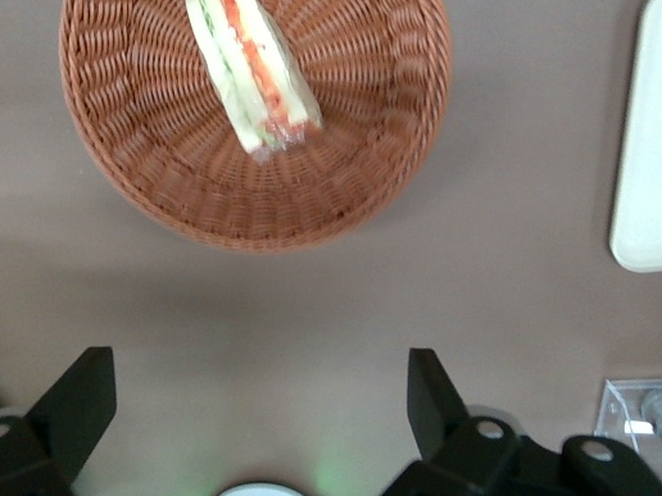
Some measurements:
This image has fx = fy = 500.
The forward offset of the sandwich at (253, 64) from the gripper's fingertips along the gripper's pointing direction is 186 mm.
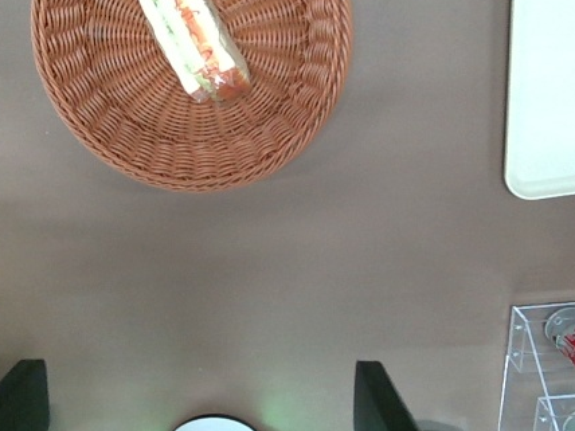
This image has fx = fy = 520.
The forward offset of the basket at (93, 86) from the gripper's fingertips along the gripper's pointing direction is 392 mm.
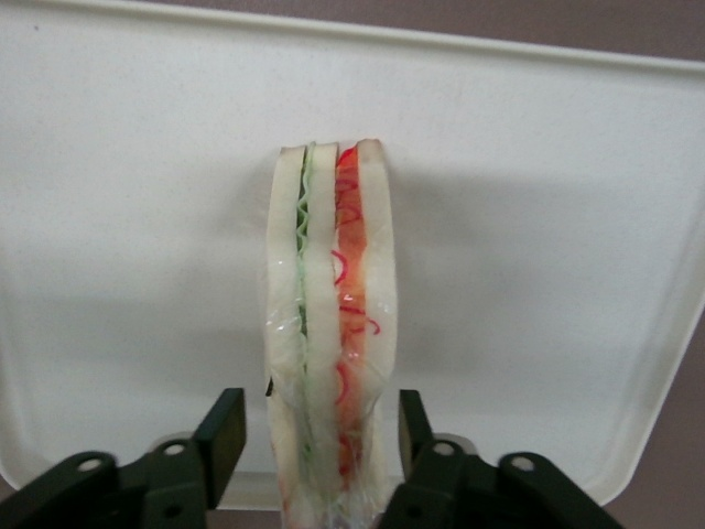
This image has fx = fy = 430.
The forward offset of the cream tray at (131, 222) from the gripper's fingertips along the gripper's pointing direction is 53 mm.
